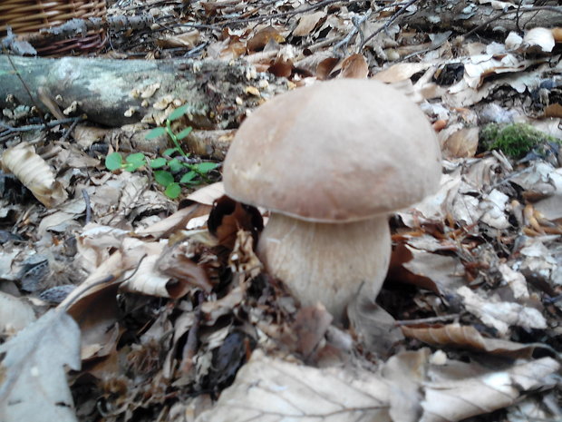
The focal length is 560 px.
Measure the thick white stem located at [327, 259] for me, longest side. [centimeters] No need to be exact. Leave out the unit.
7
Quick check: width of the mushroom located at [332, 182] in centimeters? No need to be exact. Leave out the unit.
10
How wide should I open the fingers to get around the small green plant located at [169, 161] in centimeters? No need to be exact. Leave out the unit.
10
